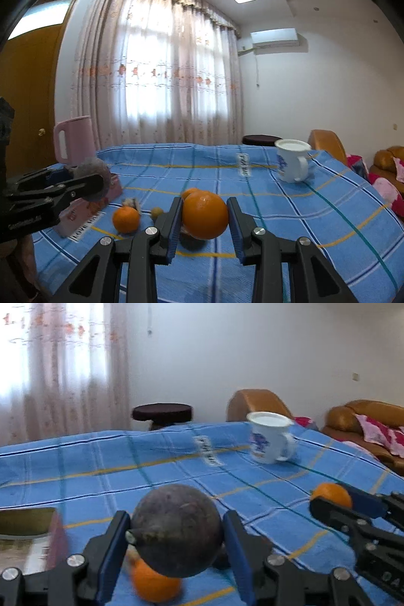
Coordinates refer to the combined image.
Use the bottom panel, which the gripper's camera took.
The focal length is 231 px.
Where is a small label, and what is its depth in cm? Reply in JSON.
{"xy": [207, 450], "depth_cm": 51.2}
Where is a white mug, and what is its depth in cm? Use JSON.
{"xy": [270, 437], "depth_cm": 45.5}
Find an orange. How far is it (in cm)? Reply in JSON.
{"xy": [155, 583], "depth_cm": 17.5}
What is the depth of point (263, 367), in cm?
231.3
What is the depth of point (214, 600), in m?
0.182
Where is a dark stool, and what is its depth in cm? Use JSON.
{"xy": [162, 414], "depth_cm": 211.7}
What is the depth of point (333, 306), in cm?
186.1
